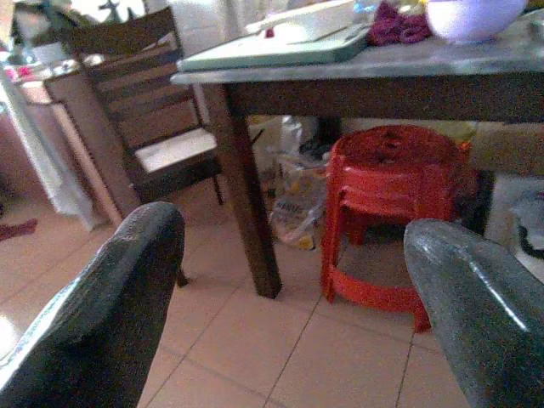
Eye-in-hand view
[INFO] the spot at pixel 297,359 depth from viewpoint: 90.6 cm
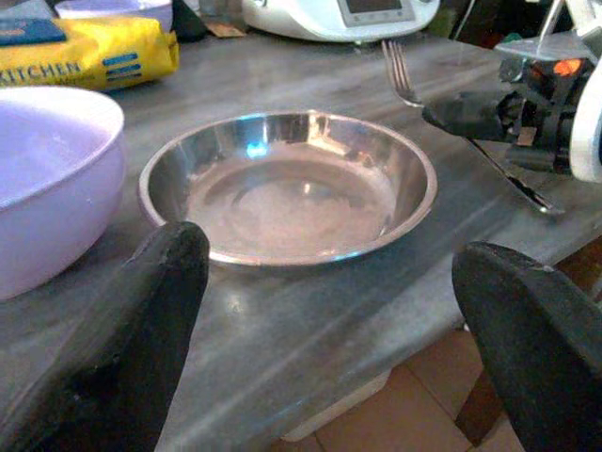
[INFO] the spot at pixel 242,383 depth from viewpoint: 14.3 cm
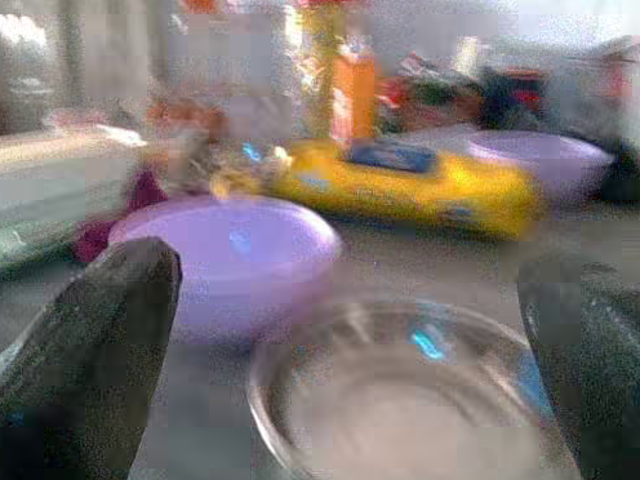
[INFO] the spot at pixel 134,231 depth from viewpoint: 34.3 cm
